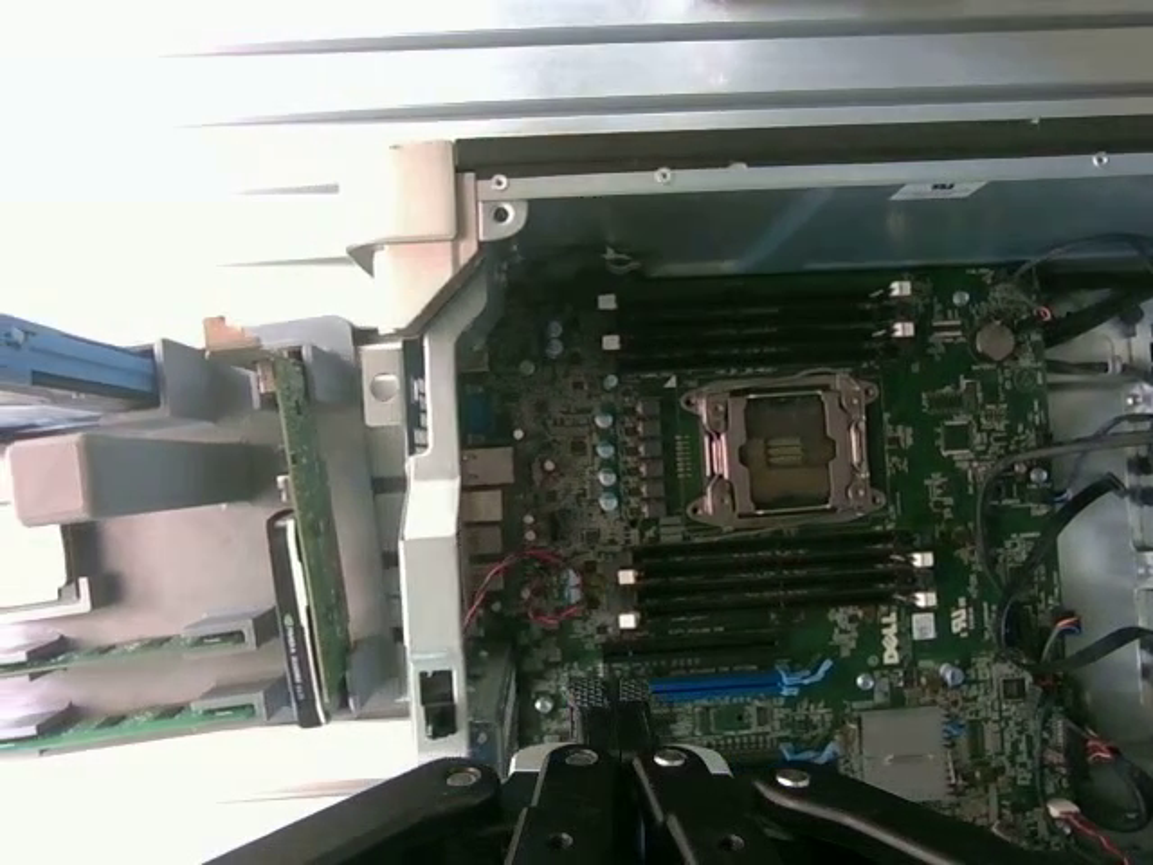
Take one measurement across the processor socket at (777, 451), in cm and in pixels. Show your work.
True span ≈ 8.3 cm
Edges: (706, 455), (866, 447)
Span in pixels = √((866 − 706)² + (455 − 447)²) = 160 px
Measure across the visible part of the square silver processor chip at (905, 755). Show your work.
True span ≈ 4.1 cm
Edges: (863, 758), (944, 753)
Span in pixels = √((944 − 863)² + (758 − 753)²) = 81 px
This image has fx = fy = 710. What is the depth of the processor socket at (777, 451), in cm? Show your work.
Depth = focal length × true span ÷ span in pixels = 710 × 8.3 ÷ 160 = 36.8 cm
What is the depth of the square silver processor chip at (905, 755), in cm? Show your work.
Depth = focal length × true span ÷ span in pixels = 710 × 4.1 ÷ 81 = 35.9 cm
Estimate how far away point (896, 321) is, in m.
0.355
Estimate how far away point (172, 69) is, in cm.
38.2
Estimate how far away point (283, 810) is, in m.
0.371
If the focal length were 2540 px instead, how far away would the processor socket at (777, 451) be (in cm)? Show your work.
Depth = focal length × true span ÷ span in pixels = 2540 × 8.3 ÷ 160 = 131.8 cm
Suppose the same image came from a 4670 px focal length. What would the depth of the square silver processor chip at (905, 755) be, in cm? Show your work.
Depth = focal length × true span ÷ span in pixels = 4670 × 4.1 ÷ 81 = 236.4 cm
